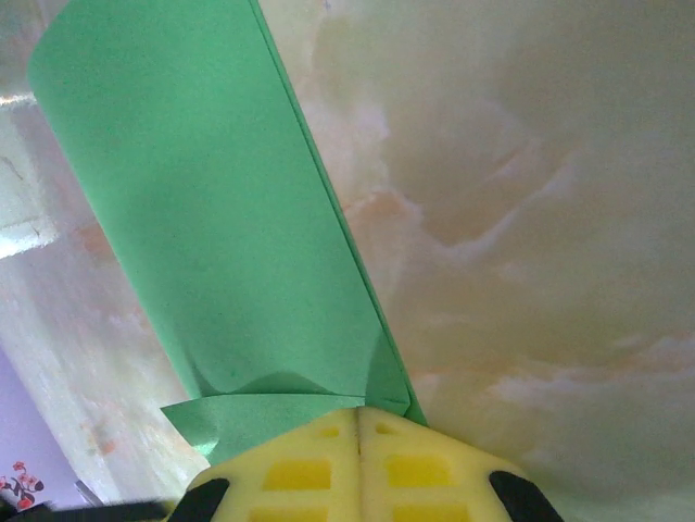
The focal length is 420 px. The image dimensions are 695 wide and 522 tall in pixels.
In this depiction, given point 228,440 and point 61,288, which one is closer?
point 228,440

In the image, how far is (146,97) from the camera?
0.10m

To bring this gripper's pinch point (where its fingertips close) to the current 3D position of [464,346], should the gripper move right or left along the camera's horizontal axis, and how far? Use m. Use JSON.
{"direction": "right", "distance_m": 0.017}

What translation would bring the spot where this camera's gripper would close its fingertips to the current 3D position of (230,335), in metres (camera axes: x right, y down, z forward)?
(-0.035, -0.016, 0.026)

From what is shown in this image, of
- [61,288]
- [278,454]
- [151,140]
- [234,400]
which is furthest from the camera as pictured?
[61,288]

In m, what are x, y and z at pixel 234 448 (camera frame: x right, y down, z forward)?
(-0.041, 0.065, 0.147)

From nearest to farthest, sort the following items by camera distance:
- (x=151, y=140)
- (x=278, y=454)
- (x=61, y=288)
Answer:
(x=278, y=454), (x=151, y=140), (x=61, y=288)

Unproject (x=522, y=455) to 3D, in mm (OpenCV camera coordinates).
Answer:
(29, 32, 70)

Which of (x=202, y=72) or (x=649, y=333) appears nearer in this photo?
(x=649, y=333)

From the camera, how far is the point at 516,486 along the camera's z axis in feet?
0.20

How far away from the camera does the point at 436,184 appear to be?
60mm

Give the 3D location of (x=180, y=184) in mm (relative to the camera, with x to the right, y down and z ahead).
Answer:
(-41, -19, 103)

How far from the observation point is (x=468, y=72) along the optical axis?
52 millimetres

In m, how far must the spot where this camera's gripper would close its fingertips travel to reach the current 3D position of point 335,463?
0.03

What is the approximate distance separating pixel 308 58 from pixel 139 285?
0.373 ft

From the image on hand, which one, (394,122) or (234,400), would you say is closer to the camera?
(394,122)

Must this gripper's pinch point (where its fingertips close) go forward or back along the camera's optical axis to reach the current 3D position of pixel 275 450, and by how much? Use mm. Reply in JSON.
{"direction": "back", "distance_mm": 20}

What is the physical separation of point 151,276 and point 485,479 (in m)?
0.12

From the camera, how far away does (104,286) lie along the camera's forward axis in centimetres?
17.4

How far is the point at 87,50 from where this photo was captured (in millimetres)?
106

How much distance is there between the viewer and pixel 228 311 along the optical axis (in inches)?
4.48

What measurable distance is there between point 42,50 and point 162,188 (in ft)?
0.20

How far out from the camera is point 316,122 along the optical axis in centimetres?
6.9

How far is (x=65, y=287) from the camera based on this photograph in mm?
217

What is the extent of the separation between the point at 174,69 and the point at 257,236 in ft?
0.13

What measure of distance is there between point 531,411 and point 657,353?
0.02 meters
